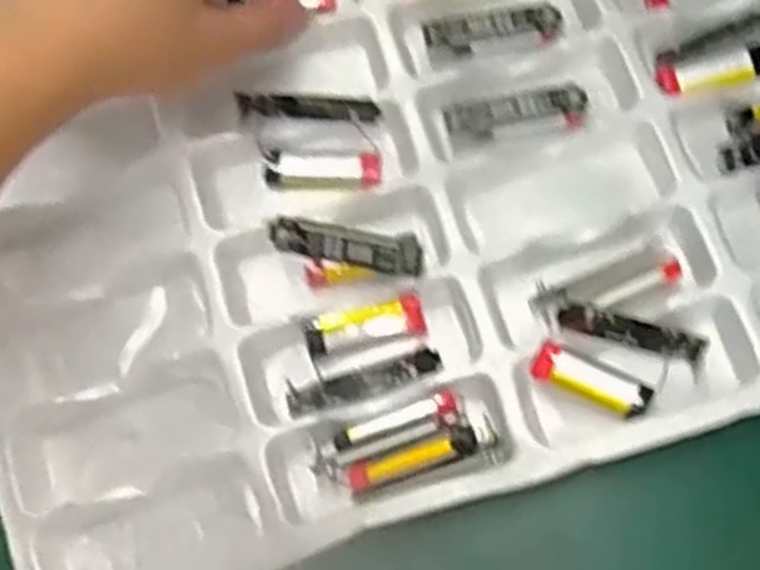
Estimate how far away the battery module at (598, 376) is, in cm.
42.5
